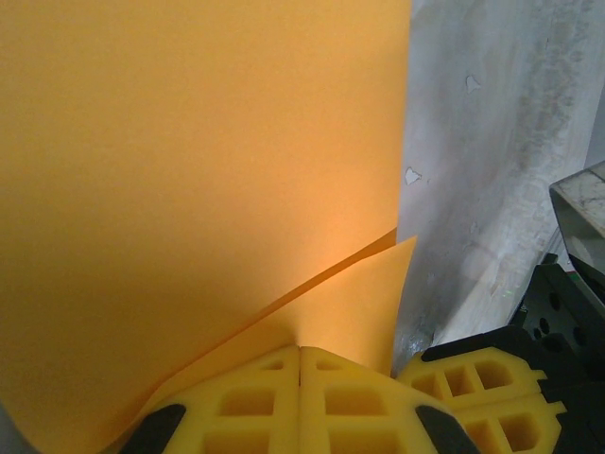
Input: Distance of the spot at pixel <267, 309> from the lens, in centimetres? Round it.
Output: 8 cm
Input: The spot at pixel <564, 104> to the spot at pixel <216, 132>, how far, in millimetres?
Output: 328 mm
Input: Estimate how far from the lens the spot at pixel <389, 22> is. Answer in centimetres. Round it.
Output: 9 cm
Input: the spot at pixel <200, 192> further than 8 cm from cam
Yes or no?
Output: no
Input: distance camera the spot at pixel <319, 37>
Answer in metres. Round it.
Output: 0.08 m
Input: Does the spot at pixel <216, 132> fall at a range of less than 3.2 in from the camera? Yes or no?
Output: yes
